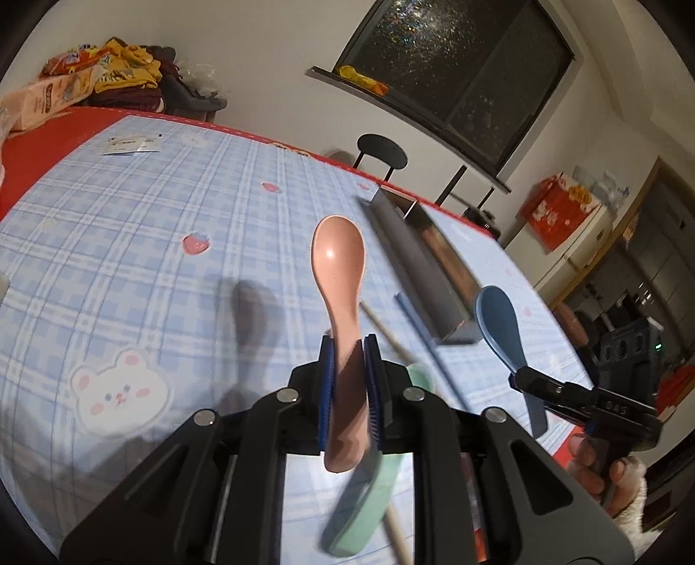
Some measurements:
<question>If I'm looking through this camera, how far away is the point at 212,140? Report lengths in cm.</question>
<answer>It's roughly 36.3 centimeters from the lens.</answer>
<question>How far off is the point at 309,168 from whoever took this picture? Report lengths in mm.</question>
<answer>It's 449 millimeters away.</answer>
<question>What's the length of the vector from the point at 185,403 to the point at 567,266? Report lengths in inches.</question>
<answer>That's roughly 85.7 inches.</answer>
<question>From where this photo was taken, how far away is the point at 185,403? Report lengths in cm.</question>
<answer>It's 11.7 centimeters away.</answer>
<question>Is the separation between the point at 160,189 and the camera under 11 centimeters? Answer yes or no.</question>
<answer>No.</answer>
